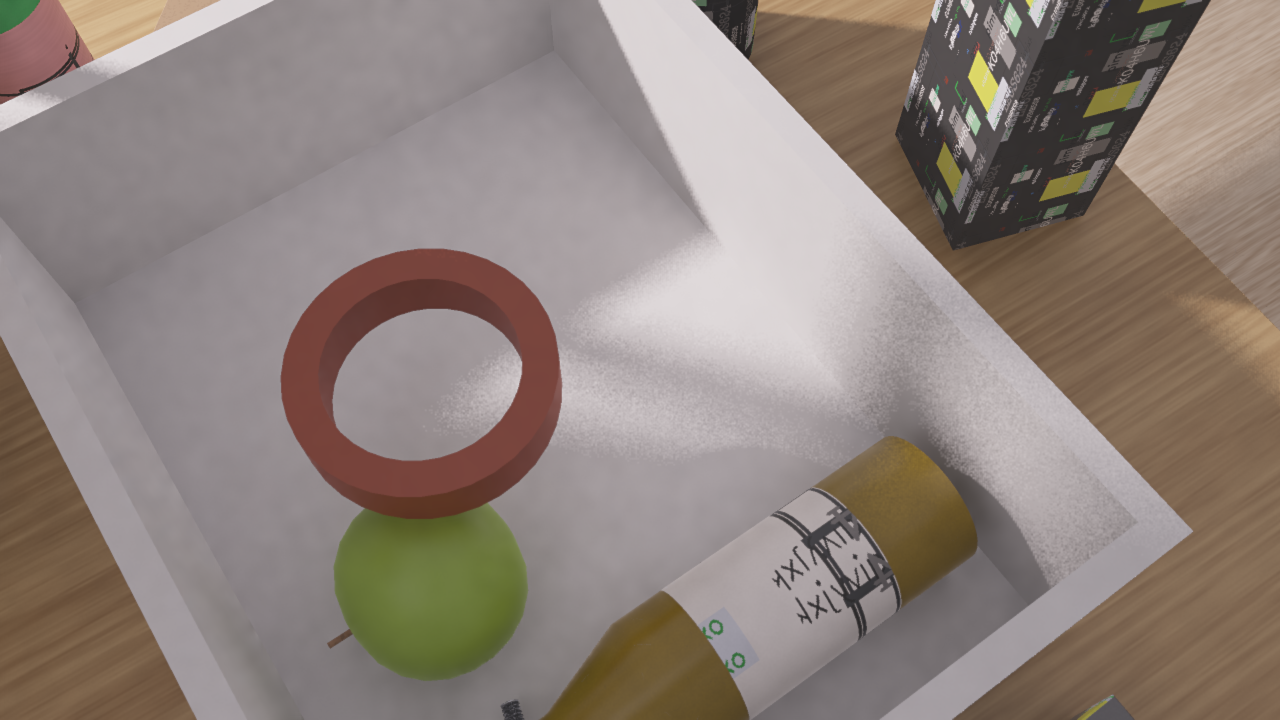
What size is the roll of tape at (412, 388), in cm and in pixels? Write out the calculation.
True size ≈ 10.2 cm
Edge pixels: (300, 445), (549, 320)
Apparent size = √((549 − 300)² + (445 − 320)²) = 279 px
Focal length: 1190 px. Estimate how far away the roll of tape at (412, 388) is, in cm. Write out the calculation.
Depth = focal length × true size ÷ apparent size = 1190 × 10.2 ÷ 279 = 43.5 cm
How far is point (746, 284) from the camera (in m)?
0.577
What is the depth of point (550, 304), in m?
0.572
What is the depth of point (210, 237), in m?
0.590
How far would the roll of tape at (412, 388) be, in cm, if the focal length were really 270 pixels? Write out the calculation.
Depth = focal length × true size ÷ apparent size = 270 × 10.2 ÷ 279 = 9.9 cm
